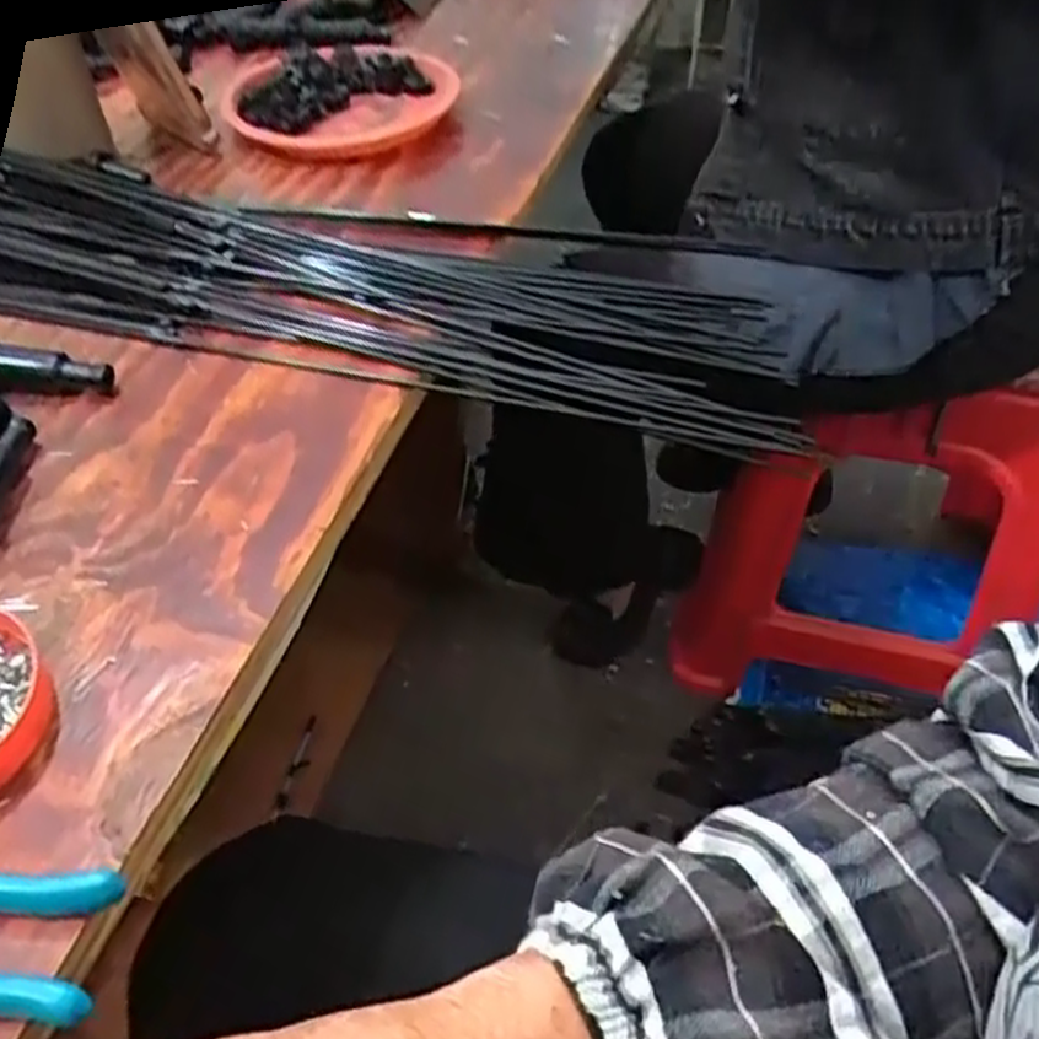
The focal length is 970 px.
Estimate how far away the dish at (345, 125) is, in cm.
67.8
